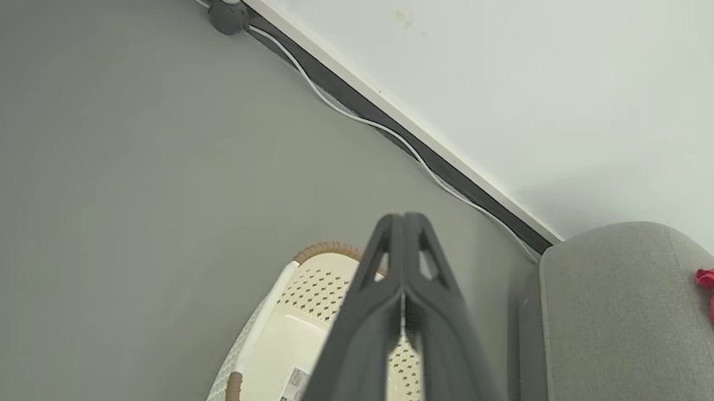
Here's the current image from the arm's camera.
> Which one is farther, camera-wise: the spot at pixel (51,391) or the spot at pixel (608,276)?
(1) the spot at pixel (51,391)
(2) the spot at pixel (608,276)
2
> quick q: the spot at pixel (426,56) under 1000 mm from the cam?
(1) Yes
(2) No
1
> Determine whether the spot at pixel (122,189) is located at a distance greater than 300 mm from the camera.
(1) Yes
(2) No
1
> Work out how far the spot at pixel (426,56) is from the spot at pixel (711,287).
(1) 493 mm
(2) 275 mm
1
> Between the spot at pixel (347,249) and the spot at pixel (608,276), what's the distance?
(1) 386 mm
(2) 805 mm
1
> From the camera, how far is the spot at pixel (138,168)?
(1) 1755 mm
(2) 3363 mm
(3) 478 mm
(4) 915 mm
3
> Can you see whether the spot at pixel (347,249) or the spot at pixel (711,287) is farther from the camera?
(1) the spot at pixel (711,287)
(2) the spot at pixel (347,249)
1
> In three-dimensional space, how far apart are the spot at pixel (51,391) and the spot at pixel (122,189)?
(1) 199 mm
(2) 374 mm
1
